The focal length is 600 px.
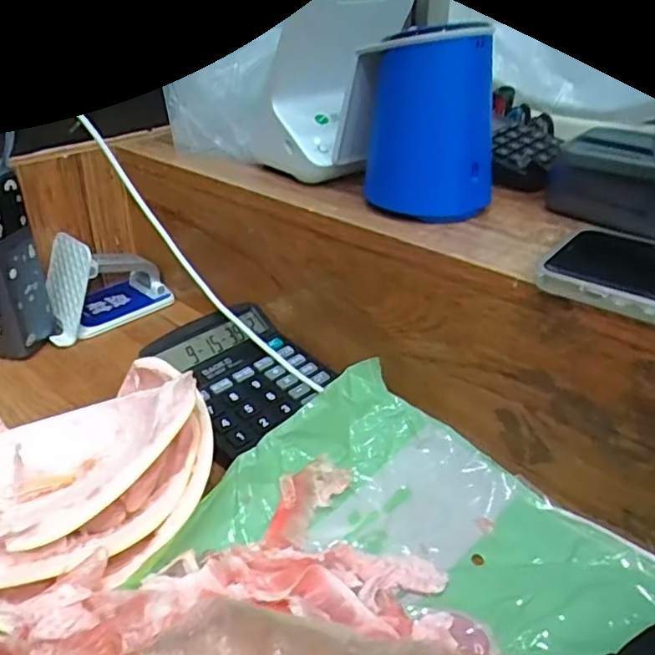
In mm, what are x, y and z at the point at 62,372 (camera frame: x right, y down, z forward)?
(-231, 39, 521)

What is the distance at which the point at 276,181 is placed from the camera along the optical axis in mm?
491

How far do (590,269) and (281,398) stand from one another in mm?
236

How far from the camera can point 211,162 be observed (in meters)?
0.539

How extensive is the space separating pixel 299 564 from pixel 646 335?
0.217 m

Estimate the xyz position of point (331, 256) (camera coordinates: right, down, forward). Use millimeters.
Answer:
(3, -53, 439)

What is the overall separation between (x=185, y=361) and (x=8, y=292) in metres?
0.165

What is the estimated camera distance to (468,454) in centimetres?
40.2

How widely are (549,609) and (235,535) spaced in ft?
0.595

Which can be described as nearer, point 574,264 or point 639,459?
point 639,459

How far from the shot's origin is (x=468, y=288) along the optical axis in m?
0.365

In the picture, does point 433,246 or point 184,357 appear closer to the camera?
point 433,246

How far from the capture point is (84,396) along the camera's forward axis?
1.615 ft

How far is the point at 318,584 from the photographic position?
31.8 centimetres

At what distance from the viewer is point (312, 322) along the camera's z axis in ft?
1.624

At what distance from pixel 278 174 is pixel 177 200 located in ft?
0.357

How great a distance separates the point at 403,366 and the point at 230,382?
0.136m

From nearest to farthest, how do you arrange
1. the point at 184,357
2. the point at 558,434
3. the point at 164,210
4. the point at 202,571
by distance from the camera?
1. the point at 202,571
2. the point at 558,434
3. the point at 184,357
4. the point at 164,210

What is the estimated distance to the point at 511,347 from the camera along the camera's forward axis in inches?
14.19

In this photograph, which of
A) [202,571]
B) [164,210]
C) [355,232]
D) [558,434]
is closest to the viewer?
[202,571]

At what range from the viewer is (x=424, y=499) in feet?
1.268

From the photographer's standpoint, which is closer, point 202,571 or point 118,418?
point 202,571

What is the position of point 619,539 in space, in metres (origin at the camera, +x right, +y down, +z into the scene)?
(0.174, 0.126, 0.357)
